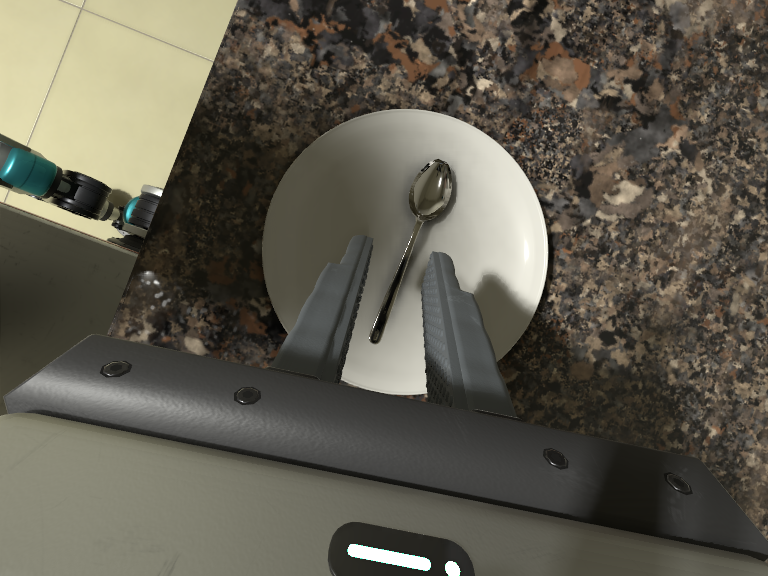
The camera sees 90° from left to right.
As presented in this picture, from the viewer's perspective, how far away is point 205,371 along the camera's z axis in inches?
2.92

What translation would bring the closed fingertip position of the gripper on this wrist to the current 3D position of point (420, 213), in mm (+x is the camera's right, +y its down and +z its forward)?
(19, -41, 69)

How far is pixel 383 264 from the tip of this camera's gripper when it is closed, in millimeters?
74

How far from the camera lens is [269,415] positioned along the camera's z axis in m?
0.068

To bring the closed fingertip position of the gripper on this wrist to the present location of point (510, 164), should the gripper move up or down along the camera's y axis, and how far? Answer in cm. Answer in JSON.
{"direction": "up", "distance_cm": 7.5}

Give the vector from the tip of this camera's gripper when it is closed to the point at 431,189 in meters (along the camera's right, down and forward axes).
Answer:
(0.027, -0.059, 0.073)

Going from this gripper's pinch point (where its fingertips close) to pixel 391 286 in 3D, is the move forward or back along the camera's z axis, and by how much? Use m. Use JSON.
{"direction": "forward", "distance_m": 0.068}

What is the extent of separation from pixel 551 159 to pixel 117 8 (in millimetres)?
1415

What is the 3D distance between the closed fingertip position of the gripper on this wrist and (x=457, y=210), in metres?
0.100

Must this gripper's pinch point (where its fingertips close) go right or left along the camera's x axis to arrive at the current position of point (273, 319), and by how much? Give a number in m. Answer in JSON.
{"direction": "left", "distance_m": 0.088}

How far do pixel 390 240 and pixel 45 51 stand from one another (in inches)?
56.41

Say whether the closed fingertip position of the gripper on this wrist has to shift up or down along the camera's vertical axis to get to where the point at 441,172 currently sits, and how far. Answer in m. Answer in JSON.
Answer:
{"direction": "up", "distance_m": 0.071}

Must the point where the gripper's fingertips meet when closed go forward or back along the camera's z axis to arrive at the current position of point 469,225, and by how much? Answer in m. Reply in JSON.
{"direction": "forward", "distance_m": 0.077}

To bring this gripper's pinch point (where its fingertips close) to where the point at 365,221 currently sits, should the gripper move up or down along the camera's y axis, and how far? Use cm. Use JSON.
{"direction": "up", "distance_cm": 3.6}

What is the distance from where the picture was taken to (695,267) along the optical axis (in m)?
0.302

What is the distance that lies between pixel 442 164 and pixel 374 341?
5.34 inches

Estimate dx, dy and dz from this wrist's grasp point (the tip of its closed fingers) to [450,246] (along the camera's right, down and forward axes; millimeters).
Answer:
(41, -18, 77)

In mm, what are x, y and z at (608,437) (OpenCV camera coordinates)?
(173, 115, 298)

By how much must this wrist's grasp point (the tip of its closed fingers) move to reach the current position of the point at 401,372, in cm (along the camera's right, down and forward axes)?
(0.5, 7.2, 6.7)

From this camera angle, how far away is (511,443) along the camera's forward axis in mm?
74
